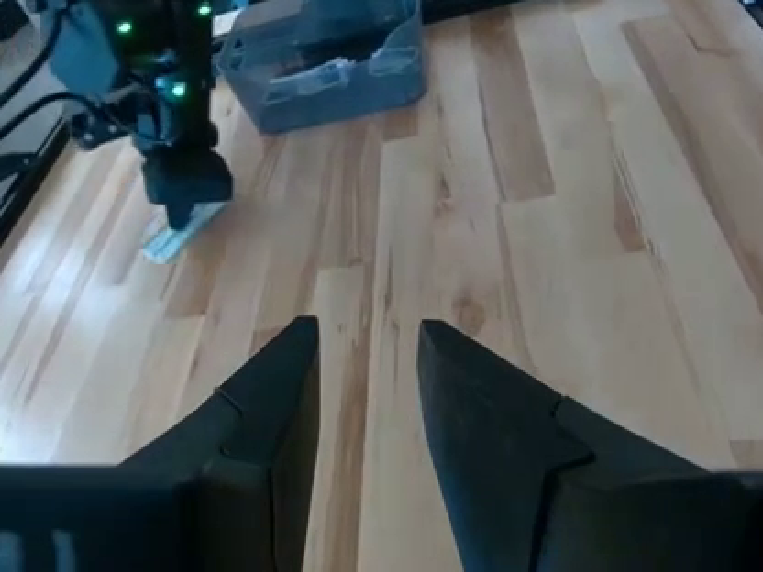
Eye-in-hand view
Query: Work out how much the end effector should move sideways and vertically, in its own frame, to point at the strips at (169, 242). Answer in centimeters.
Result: left 14.6 and down 11.8
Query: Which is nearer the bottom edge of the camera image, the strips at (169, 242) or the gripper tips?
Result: the gripper tips
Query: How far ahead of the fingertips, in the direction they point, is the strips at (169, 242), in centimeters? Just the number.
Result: 39.2
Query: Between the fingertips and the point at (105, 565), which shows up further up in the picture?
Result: the fingertips
